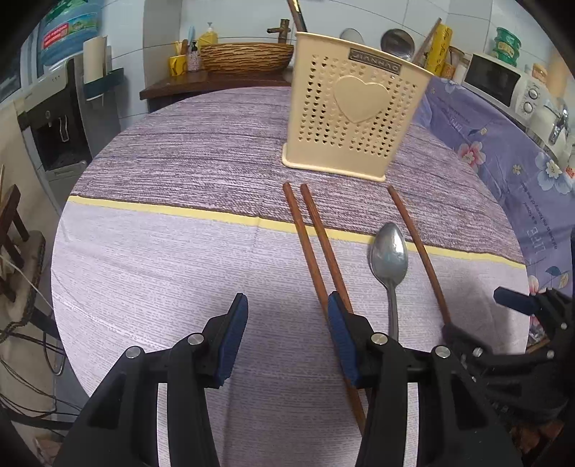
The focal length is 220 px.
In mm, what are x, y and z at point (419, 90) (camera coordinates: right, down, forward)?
(132, -151, 154)

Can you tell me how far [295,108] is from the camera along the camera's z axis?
19.1 centimetres

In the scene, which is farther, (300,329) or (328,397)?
(300,329)

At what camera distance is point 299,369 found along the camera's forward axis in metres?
0.12

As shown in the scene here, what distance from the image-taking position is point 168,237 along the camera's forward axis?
16.6 centimetres

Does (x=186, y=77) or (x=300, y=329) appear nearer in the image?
(x=300, y=329)

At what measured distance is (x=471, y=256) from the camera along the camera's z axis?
196 millimetres

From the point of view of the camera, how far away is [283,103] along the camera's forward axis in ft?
1.34

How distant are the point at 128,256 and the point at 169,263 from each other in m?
0.04

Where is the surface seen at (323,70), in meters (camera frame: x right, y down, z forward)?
(0.033, -0.156, 0.156)

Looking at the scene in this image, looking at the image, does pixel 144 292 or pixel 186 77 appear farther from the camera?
pixel 186 77

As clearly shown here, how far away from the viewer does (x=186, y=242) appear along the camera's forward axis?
16.5 centimetres

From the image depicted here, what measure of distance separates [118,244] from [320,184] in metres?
0.21

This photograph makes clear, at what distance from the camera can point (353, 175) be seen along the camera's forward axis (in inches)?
9.82

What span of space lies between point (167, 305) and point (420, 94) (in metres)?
0.29

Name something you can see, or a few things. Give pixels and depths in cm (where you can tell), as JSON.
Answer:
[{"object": "cream perforated utensil holder", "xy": [355, 107], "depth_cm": 18.2}, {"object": "wicker basket", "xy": [246, 55], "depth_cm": 54.9}, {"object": "water dispenser", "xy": [58, 119]}, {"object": "microwave", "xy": [492, 79]}, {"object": "yellow band", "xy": [161, 208]}, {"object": "single chopstick", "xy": [417, 244], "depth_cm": 19.5}]

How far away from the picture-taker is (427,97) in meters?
0.76

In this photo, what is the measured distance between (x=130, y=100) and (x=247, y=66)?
508mm
